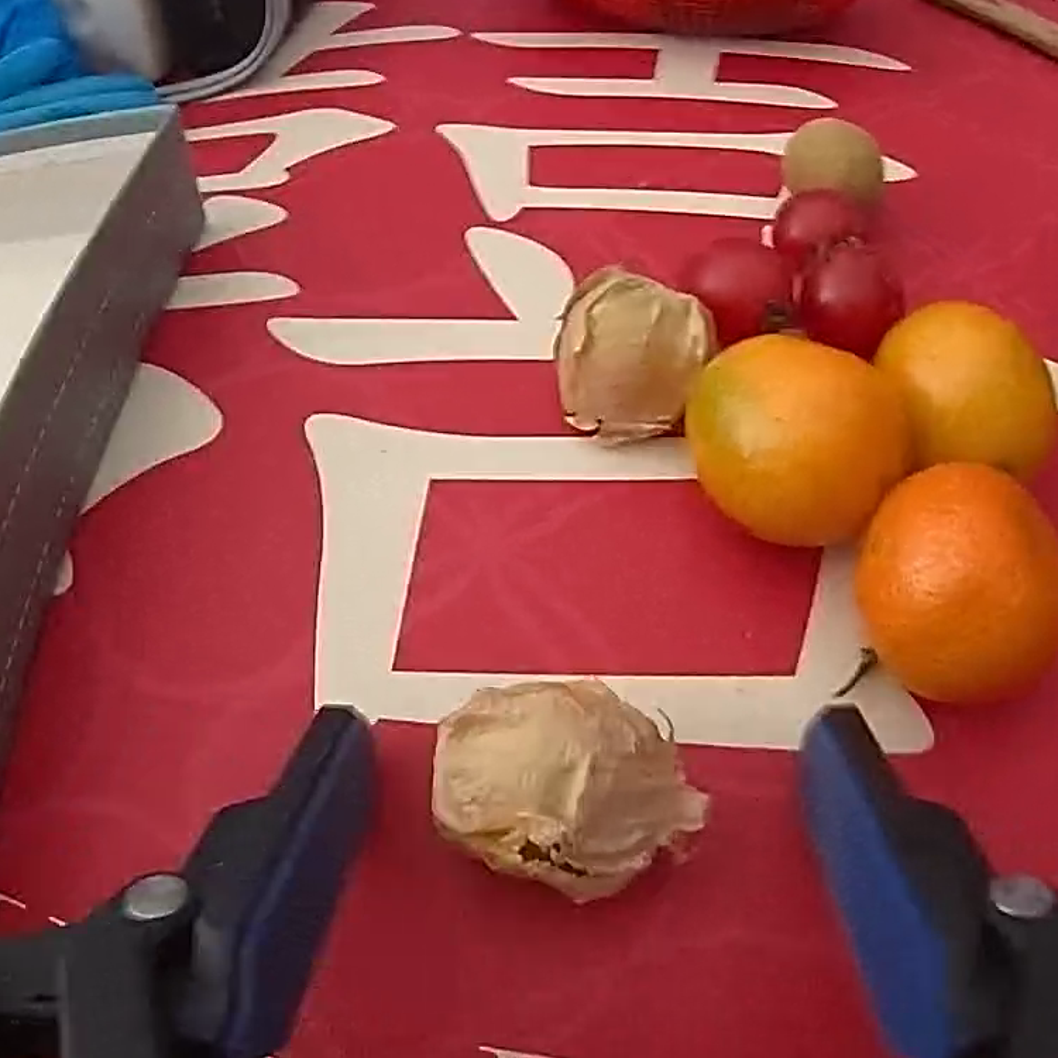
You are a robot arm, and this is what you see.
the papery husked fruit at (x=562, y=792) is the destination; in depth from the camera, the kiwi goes closer
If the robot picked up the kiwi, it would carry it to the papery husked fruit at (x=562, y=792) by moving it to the left in the frame.
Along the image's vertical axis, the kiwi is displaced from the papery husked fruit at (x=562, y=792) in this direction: up.
